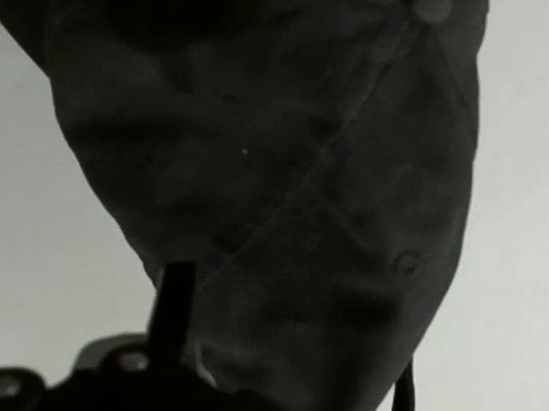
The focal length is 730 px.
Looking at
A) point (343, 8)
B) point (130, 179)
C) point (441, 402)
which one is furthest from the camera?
point (441, 402)

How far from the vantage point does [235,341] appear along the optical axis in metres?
0.219

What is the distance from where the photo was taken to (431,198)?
0.200 metres

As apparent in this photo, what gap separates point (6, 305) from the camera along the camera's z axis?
69.4cm

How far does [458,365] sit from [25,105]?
472mm

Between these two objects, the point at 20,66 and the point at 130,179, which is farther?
the point at 20,66

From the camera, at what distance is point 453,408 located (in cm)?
60.8

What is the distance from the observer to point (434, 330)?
2.026 feet

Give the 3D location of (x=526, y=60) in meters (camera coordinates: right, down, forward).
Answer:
(0.213, -0.123, 0.625)

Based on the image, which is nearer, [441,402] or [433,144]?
[433,144]

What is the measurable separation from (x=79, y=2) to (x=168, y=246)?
0.078m

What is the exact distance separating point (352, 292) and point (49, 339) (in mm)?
544

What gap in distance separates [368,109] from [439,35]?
2.6 centimetres

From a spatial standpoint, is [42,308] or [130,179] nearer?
[130,179]

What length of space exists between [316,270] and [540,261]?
1.494 ft

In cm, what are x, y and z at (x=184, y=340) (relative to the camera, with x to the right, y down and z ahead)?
(-1.6, 2.4, 12.7)

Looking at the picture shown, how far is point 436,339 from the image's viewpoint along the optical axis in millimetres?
616

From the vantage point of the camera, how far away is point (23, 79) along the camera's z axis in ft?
2.359

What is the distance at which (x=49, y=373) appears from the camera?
67.8cm

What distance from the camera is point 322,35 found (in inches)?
7.56

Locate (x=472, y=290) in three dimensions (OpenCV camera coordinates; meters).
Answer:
(0.167, 0.071, 0.615)

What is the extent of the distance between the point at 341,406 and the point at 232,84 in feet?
0.322

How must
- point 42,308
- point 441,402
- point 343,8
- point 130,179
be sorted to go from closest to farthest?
point 343,8 → point 130,179 → point 441,402 → point 42,308
